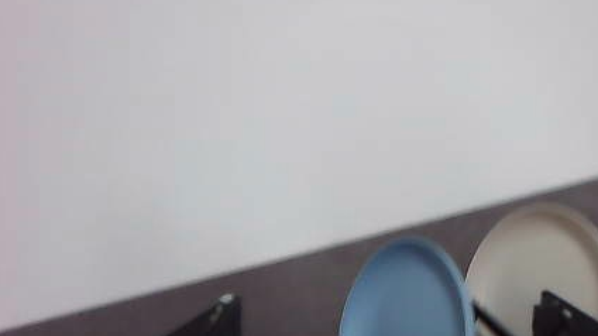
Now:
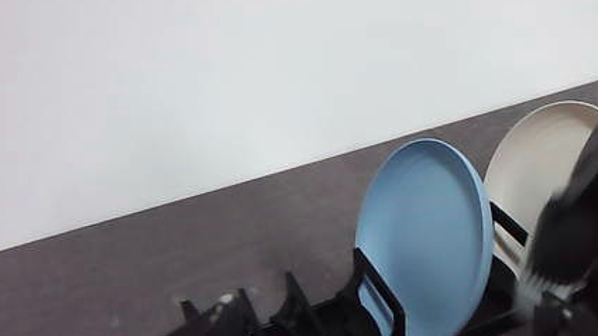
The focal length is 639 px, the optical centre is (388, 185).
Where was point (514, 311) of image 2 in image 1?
out of view
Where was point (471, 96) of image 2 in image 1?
[454, 195]
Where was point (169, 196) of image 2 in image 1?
[155, 286]
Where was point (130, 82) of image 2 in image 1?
[127, 174]
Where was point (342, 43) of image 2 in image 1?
[332, 142]
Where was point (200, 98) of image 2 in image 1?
[194, 190]
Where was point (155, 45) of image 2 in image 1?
[154, 140]
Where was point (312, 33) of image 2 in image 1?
[305, 132]
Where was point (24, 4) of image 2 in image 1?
[33, 99]
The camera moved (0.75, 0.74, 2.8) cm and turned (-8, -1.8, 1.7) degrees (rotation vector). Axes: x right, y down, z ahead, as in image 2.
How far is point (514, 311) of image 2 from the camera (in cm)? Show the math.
Same point in image 1: out of view, so can't triangulate
Depth ≈ 62.4 cm
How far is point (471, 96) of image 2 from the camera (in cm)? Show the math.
Same point in image 1: (454, 195)
Lens distortion: small
With the camera's turn undone = (454, 195) rotated by (8, 1.8, -1.7) degrees = (474, 103)
Disparity in y = 103 − 96 = 7 px, too small to triangulate
Depth ≈ 97.6 cm
